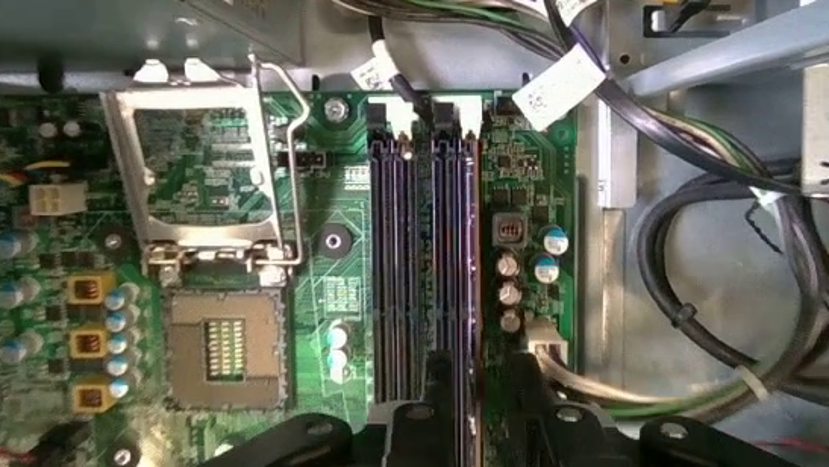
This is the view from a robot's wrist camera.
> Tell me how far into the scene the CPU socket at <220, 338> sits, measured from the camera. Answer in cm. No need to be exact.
approximately 20 cm
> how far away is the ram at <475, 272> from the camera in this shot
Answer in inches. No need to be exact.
approximately 7 in
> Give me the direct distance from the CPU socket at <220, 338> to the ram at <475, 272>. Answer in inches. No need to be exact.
approximately 4 in
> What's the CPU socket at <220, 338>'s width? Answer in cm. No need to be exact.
approximately 4 cm
